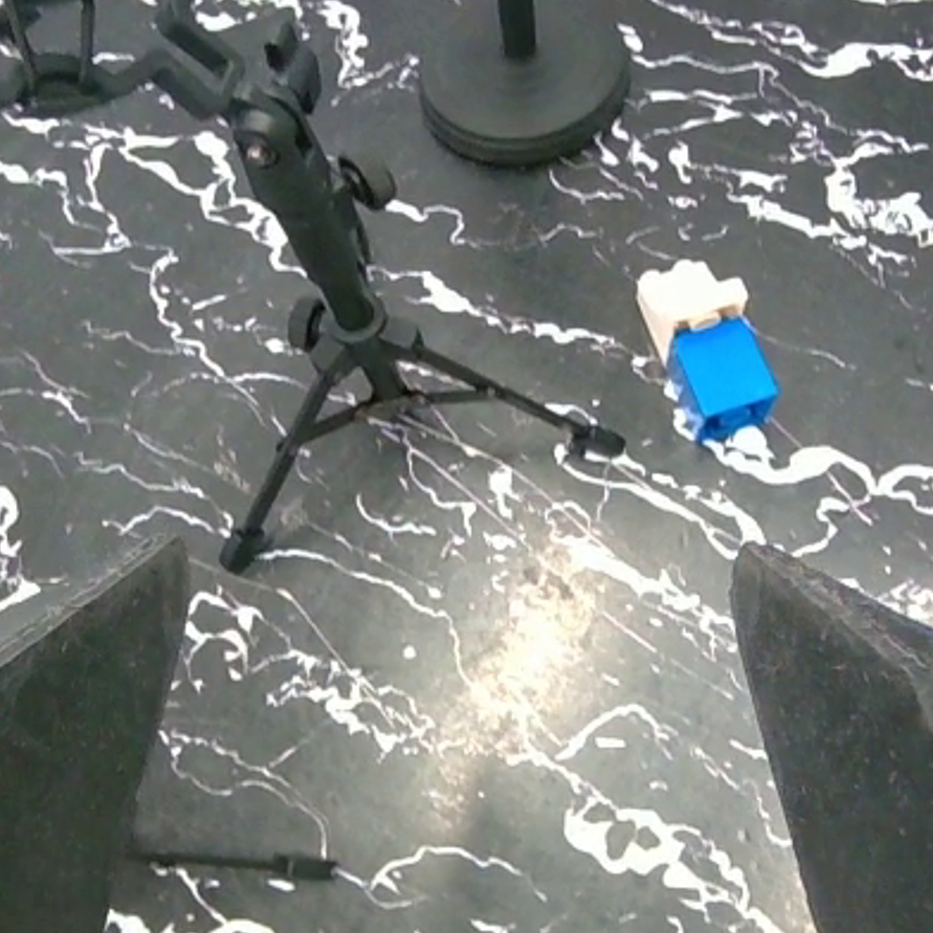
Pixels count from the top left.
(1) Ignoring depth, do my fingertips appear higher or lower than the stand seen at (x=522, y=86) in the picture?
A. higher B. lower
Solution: B
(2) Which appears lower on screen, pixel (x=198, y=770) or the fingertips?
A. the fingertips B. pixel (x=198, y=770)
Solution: B
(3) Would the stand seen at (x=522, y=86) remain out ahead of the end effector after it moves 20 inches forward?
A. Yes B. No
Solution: B
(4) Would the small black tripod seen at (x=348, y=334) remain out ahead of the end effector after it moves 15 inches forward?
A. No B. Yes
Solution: A
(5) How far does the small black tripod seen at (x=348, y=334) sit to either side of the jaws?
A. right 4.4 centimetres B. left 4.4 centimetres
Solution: B
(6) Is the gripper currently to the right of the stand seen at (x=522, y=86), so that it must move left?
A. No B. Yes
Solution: A
